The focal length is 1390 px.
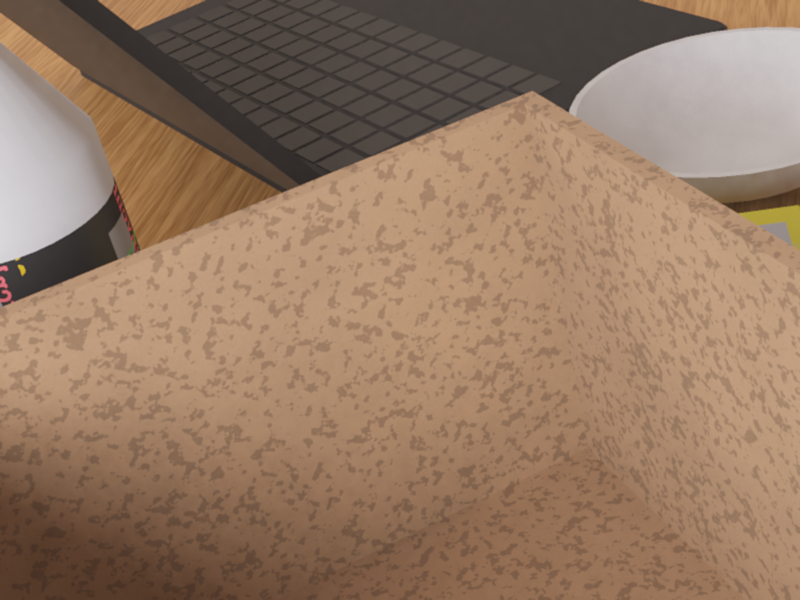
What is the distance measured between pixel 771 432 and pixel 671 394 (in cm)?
4.4

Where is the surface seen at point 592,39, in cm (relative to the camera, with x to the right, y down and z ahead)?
(9.1, -12.3, 65.6)

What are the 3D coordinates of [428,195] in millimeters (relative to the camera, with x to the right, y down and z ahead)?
(7, -27, 362)

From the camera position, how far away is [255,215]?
1.126ft

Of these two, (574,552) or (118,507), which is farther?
(574,552)

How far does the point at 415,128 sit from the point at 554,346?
23.3cm

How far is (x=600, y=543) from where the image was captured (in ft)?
1.277

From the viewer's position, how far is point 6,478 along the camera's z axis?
34.5 centimetres

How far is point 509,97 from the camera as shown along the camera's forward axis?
62.0 cm

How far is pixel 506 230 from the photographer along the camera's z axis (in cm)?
37.7

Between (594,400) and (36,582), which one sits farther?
(594,400)

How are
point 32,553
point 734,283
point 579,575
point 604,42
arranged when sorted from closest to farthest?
1. point 734,283
2. point 32,553
3. point 579,575
4. point 604,42

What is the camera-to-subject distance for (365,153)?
1.985ft

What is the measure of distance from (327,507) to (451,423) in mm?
43

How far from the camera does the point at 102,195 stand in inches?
15.65

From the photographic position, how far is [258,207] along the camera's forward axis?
346 millimetres

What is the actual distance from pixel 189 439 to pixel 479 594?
0.091 m
